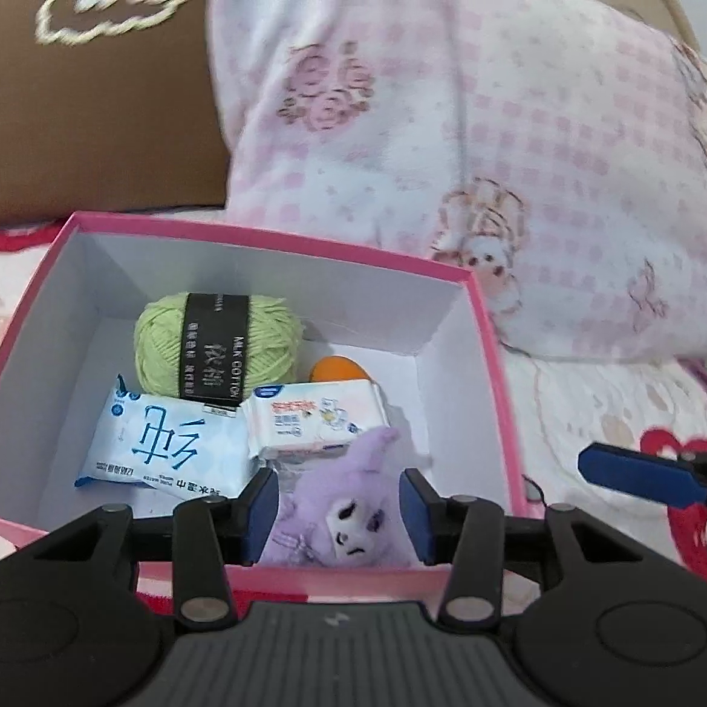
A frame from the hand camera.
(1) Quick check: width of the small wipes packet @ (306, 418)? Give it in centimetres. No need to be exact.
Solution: 5 centimetres
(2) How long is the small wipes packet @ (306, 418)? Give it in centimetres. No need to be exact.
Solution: 9 centimetres
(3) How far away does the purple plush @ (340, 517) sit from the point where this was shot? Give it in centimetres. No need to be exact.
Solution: 25 centimetres
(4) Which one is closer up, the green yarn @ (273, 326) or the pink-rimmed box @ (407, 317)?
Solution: The green yarn
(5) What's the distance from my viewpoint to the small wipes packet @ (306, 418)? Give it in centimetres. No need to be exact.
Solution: 27 centimetres
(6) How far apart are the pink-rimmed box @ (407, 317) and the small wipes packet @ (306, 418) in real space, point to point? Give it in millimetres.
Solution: 125 millimetres
